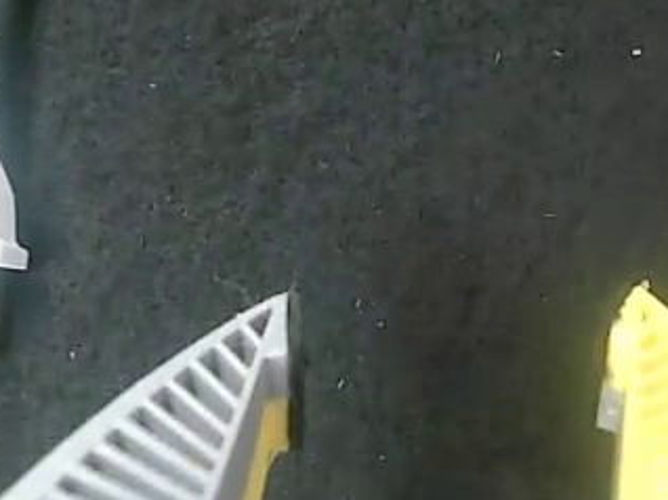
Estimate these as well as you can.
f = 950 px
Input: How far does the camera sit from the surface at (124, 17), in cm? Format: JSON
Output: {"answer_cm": 17.6}
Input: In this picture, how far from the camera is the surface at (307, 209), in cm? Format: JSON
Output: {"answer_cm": 16.9}
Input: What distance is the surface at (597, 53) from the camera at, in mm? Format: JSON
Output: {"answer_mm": 173}
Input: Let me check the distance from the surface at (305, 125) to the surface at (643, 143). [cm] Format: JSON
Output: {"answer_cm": 6.2}
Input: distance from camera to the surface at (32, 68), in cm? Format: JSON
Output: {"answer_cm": 17.5}
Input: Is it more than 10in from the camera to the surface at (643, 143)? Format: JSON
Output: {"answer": false}
